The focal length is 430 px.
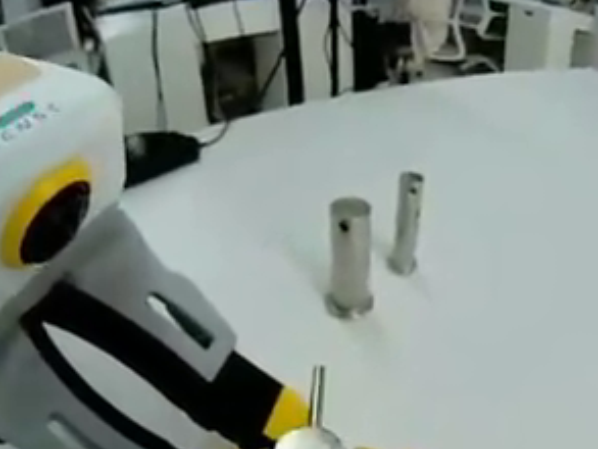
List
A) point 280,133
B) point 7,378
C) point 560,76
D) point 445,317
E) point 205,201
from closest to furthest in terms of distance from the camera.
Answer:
point 7,378
point 445,317
point 205,201
point 280,133
point 560,76

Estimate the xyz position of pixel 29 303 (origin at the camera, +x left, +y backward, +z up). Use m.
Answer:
(0.075, -0.103, -0.020)

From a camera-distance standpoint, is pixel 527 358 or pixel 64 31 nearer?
pixel 527 358

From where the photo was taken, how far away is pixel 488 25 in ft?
9.63

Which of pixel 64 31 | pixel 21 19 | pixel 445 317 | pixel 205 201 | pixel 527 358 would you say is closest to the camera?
pixel 527 358

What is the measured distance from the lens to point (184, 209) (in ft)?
1.10

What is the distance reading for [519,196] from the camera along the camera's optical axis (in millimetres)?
326

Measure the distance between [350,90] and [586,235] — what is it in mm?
1982

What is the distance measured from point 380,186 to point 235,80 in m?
2.07

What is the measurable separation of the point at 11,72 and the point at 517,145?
0.45 metres

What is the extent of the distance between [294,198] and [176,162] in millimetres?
132

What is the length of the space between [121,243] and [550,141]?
17.90 inches

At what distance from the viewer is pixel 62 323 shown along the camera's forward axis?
11.9 cm

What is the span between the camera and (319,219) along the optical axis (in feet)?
1.02

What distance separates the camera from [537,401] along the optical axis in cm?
17.3

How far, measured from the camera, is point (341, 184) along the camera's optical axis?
35.0 cm

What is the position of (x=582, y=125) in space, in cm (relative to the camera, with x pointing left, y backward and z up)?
(-36.8, -47.0, 13.8)

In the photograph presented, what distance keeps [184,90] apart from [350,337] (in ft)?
5.43

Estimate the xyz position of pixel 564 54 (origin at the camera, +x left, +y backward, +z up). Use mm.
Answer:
(-2009, -2687, 1350)

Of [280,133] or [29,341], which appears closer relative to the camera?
[29,341]

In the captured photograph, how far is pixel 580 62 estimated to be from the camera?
287.1 cm

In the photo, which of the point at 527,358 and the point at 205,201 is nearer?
the point at 527,358

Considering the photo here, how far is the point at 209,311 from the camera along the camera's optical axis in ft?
0.46
